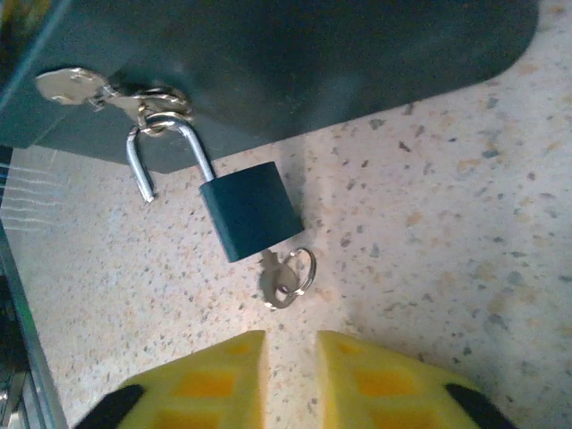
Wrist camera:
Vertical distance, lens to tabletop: 0.085 meters
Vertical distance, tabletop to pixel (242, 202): 0.022 meters
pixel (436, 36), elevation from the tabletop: 0.021 meters
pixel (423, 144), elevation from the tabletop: 0.000 meters
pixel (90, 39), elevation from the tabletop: 0.066 meters
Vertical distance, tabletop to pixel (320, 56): 0.030 meters
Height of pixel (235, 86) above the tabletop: 0.034 meters
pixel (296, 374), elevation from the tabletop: 0.000 meters
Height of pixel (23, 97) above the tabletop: 0.071 meters
